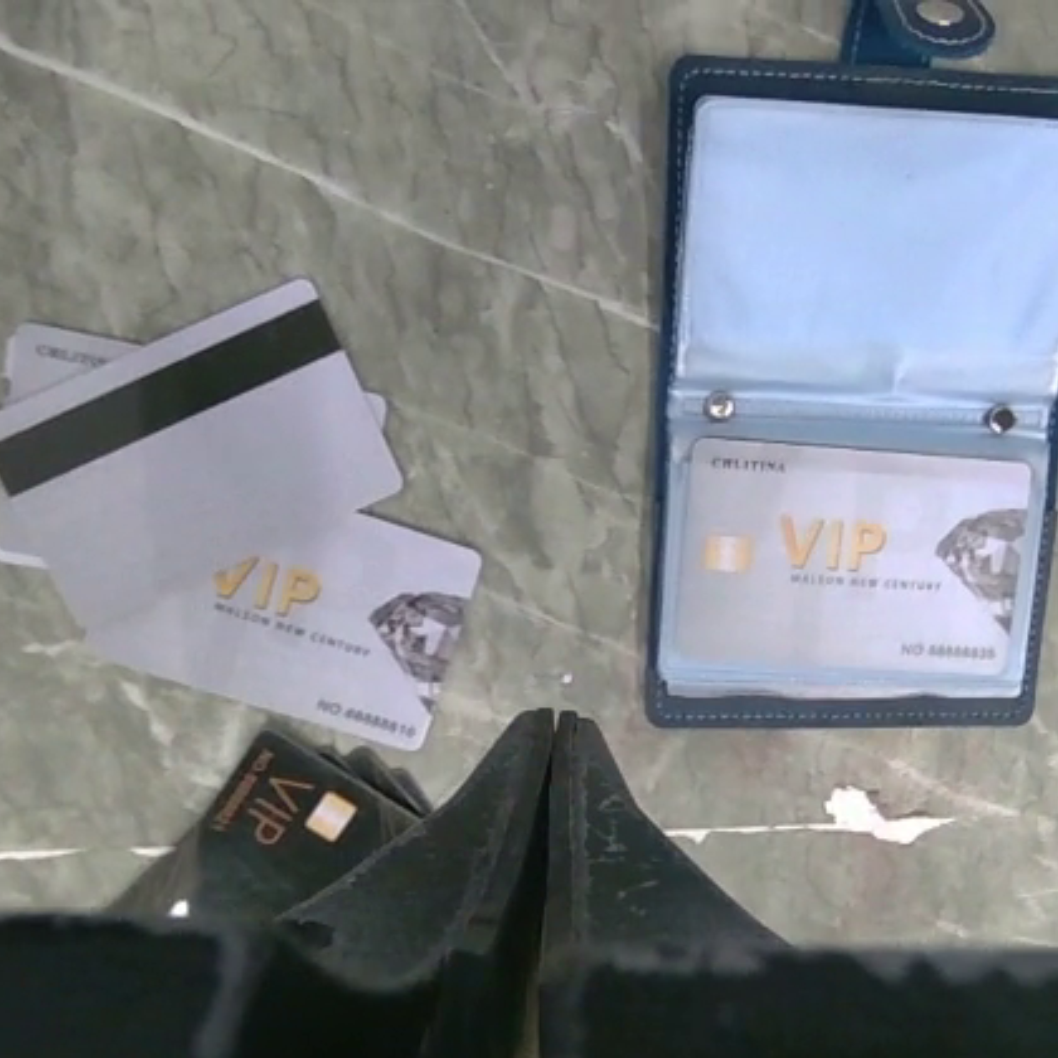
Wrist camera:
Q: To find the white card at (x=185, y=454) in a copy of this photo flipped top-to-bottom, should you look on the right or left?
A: left
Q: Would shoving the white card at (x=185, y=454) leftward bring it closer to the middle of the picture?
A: no
